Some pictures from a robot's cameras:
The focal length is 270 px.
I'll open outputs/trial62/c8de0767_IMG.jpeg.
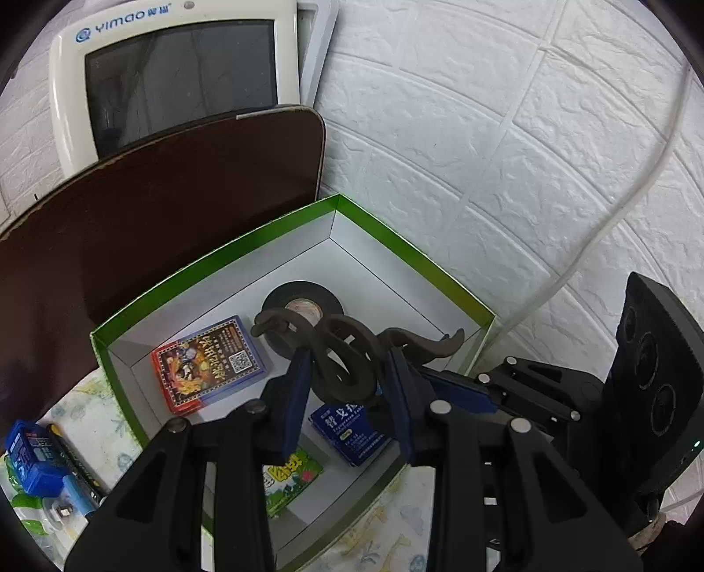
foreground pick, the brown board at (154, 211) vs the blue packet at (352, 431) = brown board
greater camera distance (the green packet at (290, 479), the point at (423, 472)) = point at (423, 472)
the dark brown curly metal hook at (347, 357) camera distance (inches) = 5.0
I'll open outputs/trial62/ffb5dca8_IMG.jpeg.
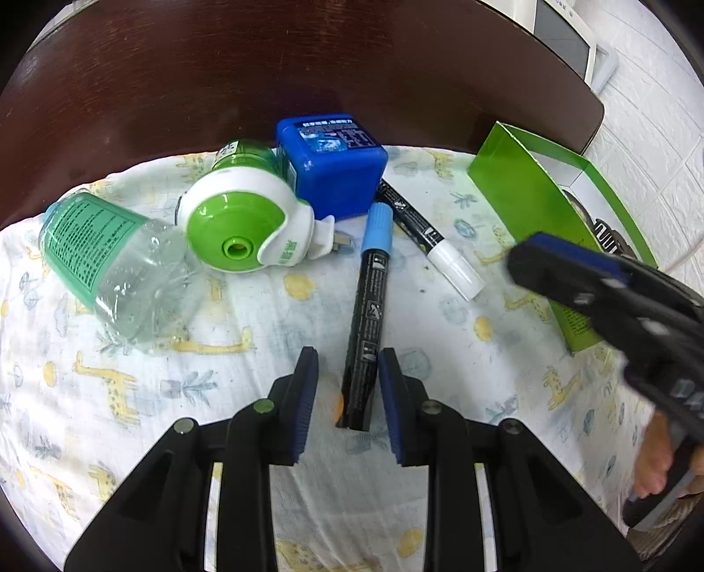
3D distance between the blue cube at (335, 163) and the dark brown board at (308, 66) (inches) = 3.0
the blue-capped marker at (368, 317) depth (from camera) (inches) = 5.3
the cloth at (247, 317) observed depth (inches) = 5.3
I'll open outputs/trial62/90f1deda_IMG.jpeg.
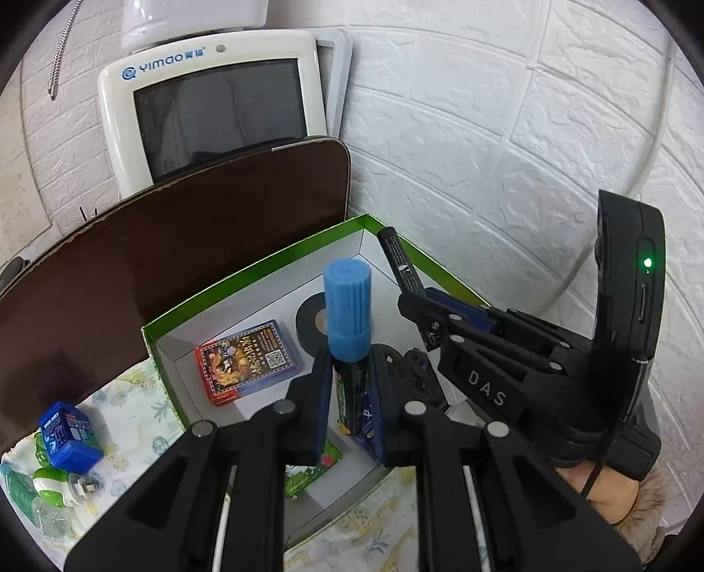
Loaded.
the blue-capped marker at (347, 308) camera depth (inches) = 3.7
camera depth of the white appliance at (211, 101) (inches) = 6.5
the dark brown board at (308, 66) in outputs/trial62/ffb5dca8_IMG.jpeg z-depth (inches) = 4.9
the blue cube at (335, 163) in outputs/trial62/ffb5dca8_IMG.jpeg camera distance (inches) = 5.1
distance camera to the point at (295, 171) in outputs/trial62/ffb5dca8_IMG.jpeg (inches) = 5.2
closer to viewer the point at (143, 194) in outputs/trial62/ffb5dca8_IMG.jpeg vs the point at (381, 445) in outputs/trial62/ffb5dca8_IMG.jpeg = point at (381, 445) in outputs/trial62/ffb5dca8_IMG.jpeg
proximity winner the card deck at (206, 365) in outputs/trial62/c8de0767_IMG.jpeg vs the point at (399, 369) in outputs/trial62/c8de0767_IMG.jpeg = point at (399, 369) in outputs/trial62/c8de0767_IMG.jpeg
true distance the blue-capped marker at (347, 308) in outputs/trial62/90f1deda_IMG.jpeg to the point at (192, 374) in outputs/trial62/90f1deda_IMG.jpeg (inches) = 8.7
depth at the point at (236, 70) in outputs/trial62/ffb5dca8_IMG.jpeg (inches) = 4.3
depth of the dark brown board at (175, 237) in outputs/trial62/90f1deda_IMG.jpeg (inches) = 6.9
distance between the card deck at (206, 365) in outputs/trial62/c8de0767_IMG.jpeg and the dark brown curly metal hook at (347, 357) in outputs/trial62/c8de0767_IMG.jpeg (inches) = 5.3
